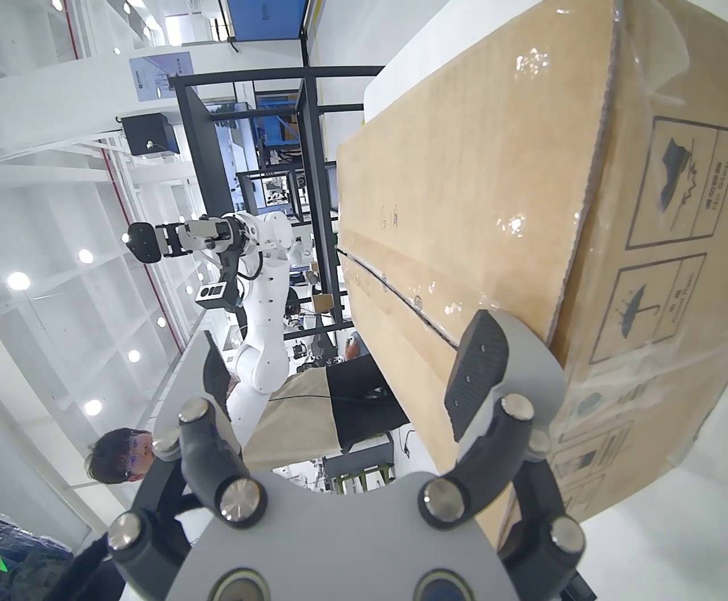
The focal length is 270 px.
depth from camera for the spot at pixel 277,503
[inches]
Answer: 2.2 in.
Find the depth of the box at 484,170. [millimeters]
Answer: 97 mm.
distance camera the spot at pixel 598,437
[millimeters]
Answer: 108 mm.
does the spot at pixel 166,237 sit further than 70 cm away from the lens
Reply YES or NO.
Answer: NO.
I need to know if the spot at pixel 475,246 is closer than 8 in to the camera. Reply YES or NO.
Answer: YES.
